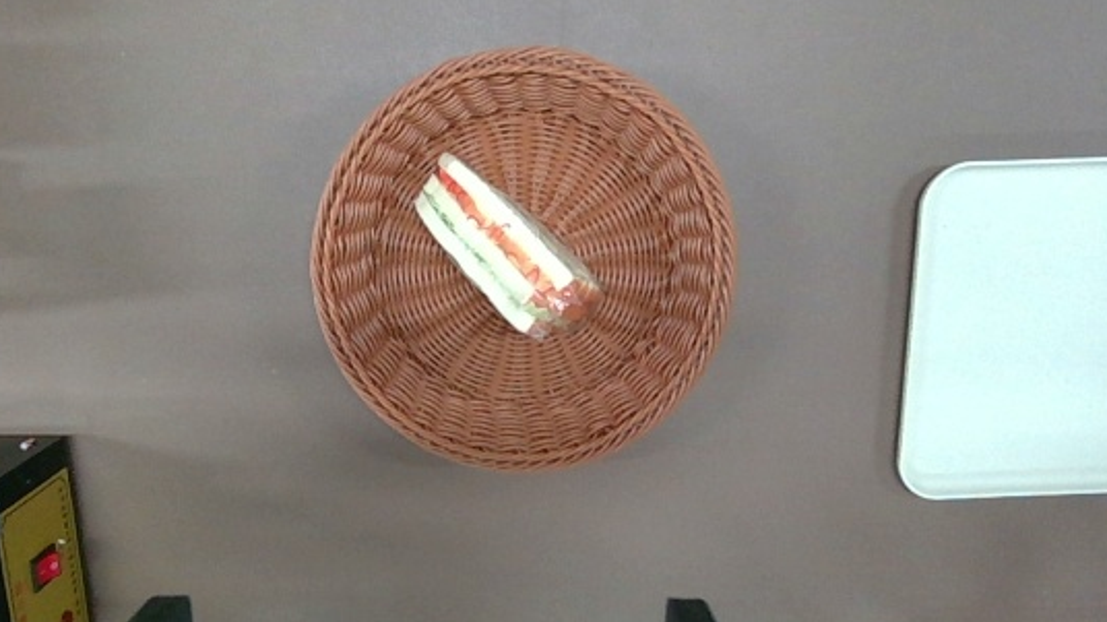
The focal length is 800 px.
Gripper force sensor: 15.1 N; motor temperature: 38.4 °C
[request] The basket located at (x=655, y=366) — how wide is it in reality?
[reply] 29.3 cm
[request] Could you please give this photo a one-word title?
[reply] Lunch
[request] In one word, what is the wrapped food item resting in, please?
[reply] Basket
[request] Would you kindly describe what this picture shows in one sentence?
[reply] A wrapped sandwich lies in a round brown woven basket on a grey surface, with an empty pale tray to the right and part of a black and yellow device with a red switch at the lower left.
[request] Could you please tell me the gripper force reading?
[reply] 15.1 N
